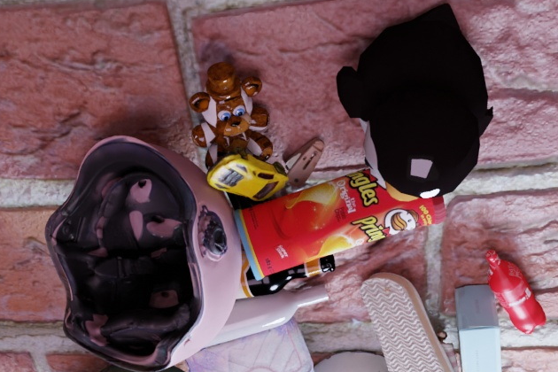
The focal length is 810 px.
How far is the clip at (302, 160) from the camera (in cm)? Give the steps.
Endpoints: (321, 139), (288, 182)
Actual size ≈ 6.0 cm
Apparent size = √((321 − 288)² + (182 − 139)²) = 54 px
Depth = focal length × actual size ÷ apparent size = 810 × 6.0 ÷ 54 = 90.0 cm
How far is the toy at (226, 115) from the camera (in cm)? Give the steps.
Endpoints: (213, 64), (213, 166)
Actual size ≈ 10.7 cm
Apparent size = 166 − 64 = 102 px
Depth = focal length × actual size ÷ apparent size = 810 × 10.7 ÷ 102 = 85.0 cm
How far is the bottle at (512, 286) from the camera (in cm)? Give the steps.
Endpoints: (488, 250), (533, 331)
Actual size ≈ 11.5 cm
Apparent size = √((533 − 488)² + (331 − 250)²) = 93 px
Depth = focal length × actual size ÷ apparent size = 810 × 11.5 ÷ 93 = 100.2 cm
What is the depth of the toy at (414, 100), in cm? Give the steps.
Endpoints: (385, 28), (455, 188)
Actual size ≈ 16.2 cm
Apparent size = √((455 − 385)² + (188 − 28)²) = 175 px
Depth = focal length × actual size ÷ apparent size = 810 × 16.2 ÷ 175 = 75.0 cm
